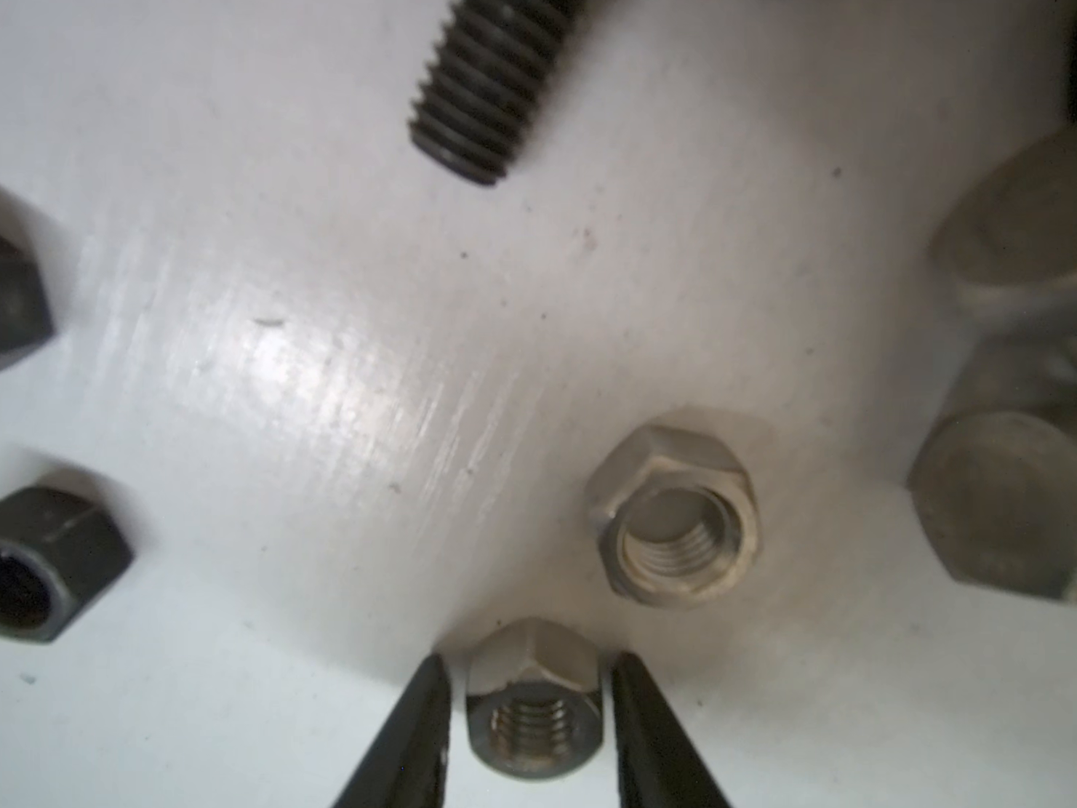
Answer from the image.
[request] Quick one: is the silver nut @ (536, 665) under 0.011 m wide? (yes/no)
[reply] No
